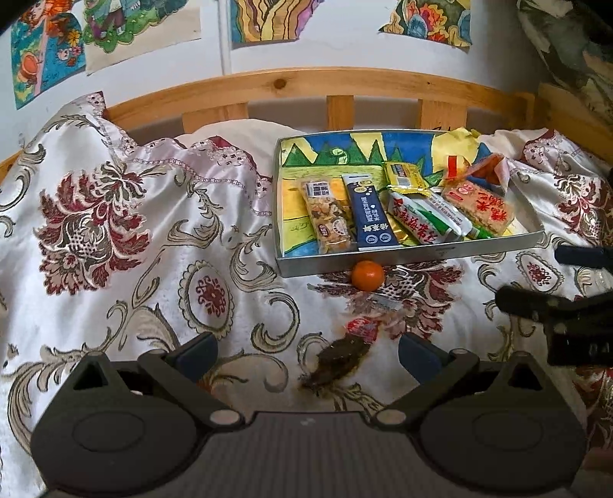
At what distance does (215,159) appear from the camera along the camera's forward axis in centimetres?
36.7

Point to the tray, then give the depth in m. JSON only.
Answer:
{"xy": [406, 258], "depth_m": 0.285}

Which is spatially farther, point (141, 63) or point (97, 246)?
point (141, 63)

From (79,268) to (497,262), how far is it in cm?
46.2

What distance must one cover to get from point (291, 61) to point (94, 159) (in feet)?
1.234

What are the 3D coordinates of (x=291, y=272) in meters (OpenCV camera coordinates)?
(-0.018, 0.007, 0.289)

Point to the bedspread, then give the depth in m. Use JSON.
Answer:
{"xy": [126, 237], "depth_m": 0.272}

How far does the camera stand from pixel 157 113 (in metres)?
0.383

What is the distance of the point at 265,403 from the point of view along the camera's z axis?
0.184 m

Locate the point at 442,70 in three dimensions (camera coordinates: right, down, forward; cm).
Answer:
(28.8, -42.0, 45.3)

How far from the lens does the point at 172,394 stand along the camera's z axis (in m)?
0.065

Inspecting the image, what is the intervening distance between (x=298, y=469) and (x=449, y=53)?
0.698 metres

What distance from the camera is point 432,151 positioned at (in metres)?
0.418

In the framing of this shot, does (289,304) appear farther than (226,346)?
Yes

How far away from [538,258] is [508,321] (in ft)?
0.439

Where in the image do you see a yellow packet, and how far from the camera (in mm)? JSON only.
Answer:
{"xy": [406, 178], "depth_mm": 337}

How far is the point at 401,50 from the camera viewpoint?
42.5cm

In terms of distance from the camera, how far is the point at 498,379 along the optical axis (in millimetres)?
65

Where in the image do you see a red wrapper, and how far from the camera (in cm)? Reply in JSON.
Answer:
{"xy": [362, 329], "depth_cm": 23.2}

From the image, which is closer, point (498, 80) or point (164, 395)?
point (164, 395)

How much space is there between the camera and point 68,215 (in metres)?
0.231

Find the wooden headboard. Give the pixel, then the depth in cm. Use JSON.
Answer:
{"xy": [306, 82], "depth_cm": 39.9}
